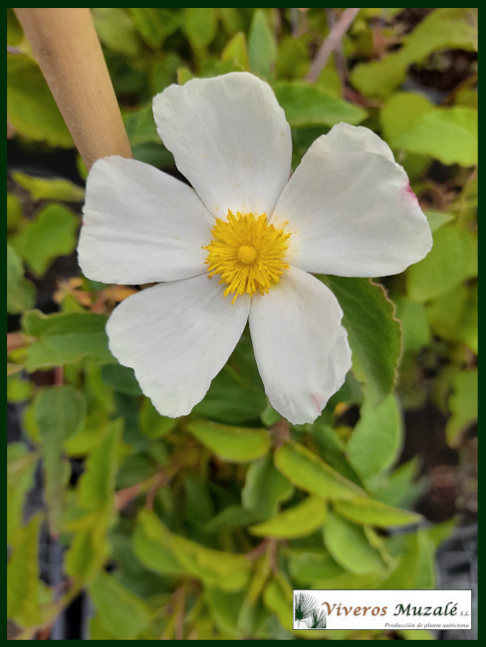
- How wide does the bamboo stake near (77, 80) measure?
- It measures about 10 mm.
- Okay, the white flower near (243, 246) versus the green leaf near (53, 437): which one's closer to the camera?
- I'd say the white flower.
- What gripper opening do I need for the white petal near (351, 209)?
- Around 26 mm across.
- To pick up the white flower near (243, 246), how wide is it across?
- About 61 mm across.
